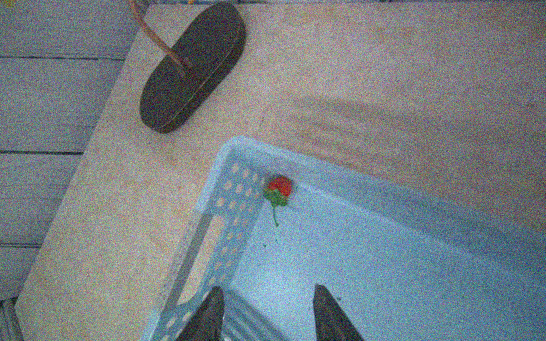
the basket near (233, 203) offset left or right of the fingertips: 3.3 cm left
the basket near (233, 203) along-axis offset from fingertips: 7.9 cm
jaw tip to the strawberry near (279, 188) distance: 10.9 cm
